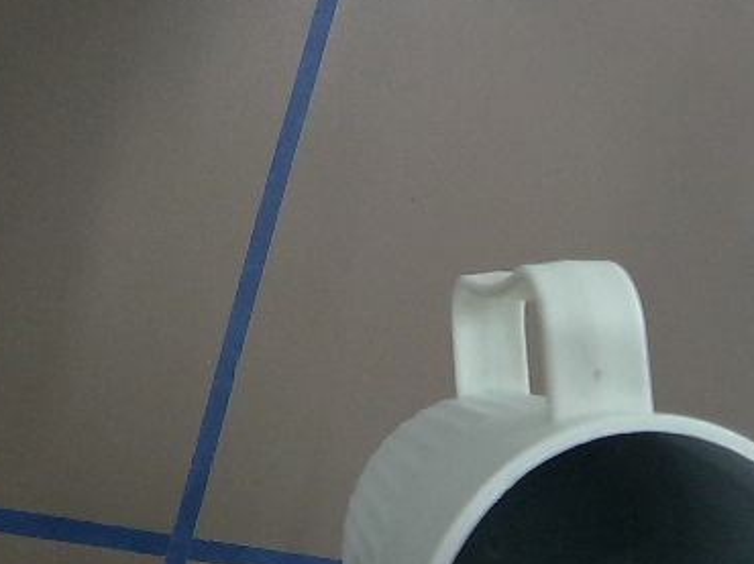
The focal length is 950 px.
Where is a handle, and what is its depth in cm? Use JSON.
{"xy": [587, 300], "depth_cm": 17.6}
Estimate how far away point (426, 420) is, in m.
0.212
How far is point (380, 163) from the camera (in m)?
0.472
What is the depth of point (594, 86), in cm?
53.4
